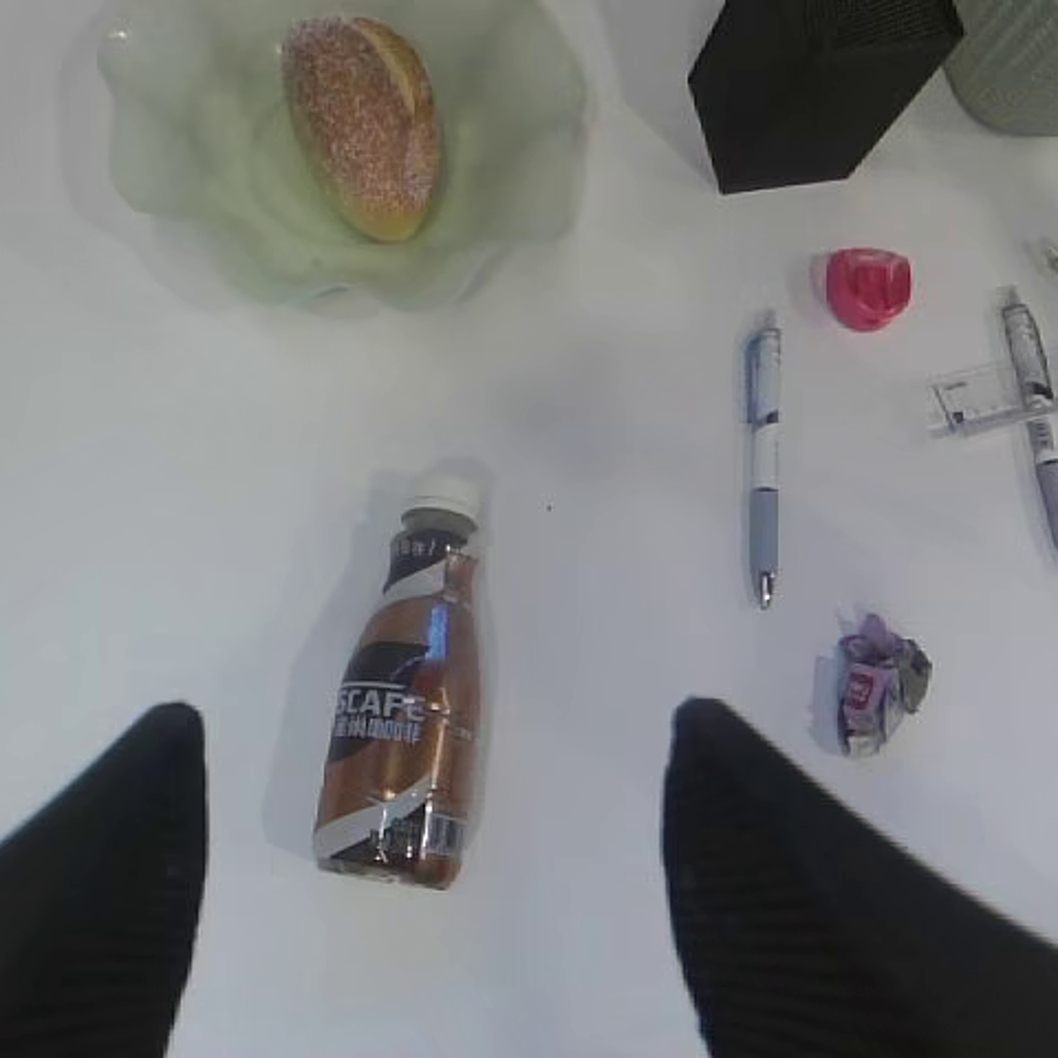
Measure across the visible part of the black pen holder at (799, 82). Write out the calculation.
Physical size ≈ 10.8 cm
Edge pixels: (695, 96), (913, 96)
Apparent size = 913 − 695 = 218 px
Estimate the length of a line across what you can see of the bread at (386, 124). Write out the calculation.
Physical size ≈ 6.3 cm
Edge pixels: (297, 139), (435, 117)
Apparent size = √((435 − 297)² + (139 − 117)²) = 140 px
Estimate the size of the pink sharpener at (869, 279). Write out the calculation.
Physical size ≈ 3.9 cm
Edge pixels: (869, 250), (869, 329)
Apparent size = 329 − 250 = 79 px
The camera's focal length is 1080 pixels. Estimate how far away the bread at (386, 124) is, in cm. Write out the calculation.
Distance from the camera = focal length × physical size / apparent size = 1080 × 6.3 / 140 = 48.6 cm
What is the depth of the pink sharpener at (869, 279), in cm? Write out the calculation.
Distance from the camera = focal length × physical size / apparent size = 1080 × 3.9 / 79 = 53.3 cm
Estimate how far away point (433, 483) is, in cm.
46.2
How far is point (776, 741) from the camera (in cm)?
47.8
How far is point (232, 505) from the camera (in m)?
0.485
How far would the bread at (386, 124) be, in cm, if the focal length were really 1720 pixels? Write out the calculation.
Distance from the camera = focal length × physical size / apparent size = 1720 × 6.3 / 140 = 77.4 cm
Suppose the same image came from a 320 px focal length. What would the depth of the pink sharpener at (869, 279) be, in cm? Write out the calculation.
Distance from the camera = focal length × physical size / apparent size = 320 × 3.9 / 79 = 15.8 cm
